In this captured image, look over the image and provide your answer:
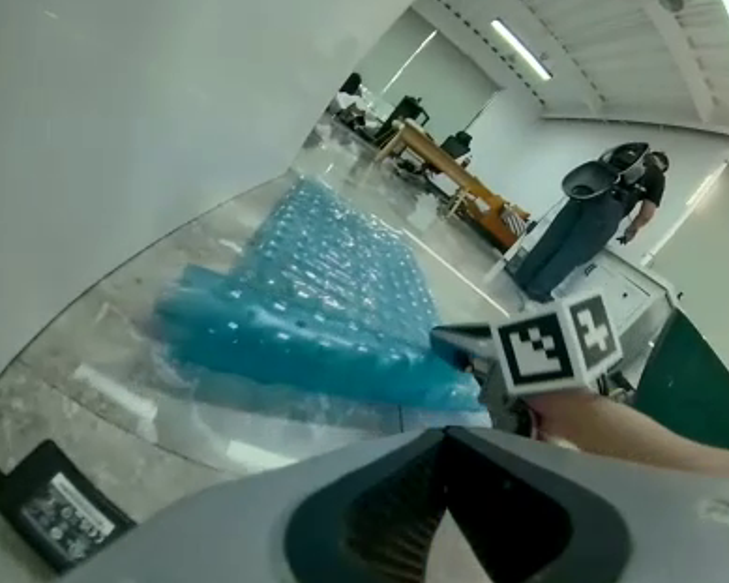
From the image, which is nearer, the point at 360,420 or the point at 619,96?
the point at 360,420

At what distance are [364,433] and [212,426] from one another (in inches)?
5.79

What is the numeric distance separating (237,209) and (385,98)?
18.255 ft

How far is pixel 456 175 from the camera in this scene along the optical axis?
2.33 m

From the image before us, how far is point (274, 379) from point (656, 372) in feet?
6.36

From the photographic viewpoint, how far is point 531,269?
6.215ft

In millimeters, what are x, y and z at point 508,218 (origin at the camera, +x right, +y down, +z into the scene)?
(1879, -1001, 3364)

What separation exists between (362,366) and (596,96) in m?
5.14

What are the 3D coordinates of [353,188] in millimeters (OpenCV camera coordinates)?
(-55, -415, 1128)

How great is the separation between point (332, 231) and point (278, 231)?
0.529 feet

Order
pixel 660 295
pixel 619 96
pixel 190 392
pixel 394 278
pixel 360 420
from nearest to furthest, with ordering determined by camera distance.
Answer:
pixel 190 392 → pixel 360 420 → pixel 394 278 → pixel 660 295 → pixel 619 96

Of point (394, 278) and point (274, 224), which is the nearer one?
point (274, 224)

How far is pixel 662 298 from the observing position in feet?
4.26

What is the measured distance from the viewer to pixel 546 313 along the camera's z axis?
0.18 m

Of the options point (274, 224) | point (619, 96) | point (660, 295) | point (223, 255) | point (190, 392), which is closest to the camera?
point (190, 392)

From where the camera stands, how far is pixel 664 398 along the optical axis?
96.0 cm

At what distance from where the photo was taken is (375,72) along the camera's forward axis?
4.57 m

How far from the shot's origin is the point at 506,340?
0.681ft

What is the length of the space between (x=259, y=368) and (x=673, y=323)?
6.489 ft

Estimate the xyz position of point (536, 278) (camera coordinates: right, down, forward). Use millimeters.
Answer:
(1283, -105, 1863)

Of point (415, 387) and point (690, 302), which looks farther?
point (690, 302)

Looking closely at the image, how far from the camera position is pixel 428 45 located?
13.766 ft

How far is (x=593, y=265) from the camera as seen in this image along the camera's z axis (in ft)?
6.17
